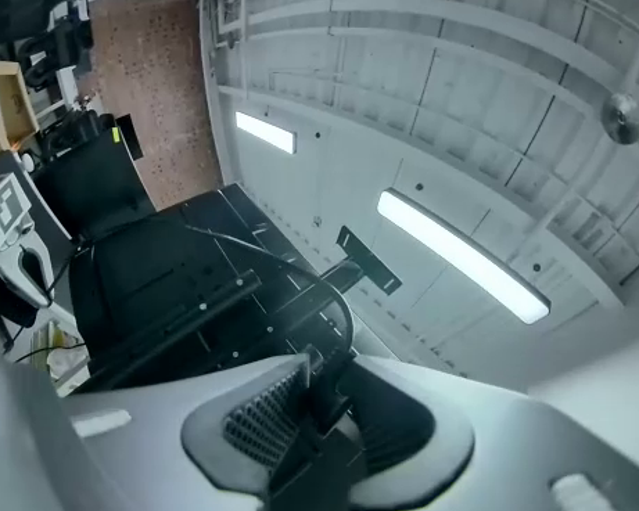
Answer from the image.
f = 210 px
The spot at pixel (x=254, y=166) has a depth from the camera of 3.095 meters.
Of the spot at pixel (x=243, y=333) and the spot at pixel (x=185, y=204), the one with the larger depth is the spot at pixel (x=185, y=204).
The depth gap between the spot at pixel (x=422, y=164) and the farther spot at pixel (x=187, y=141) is 1.665 meters.
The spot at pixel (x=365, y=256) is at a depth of 0.626 meters.
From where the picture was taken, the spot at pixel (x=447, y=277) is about 1.557 meters away.
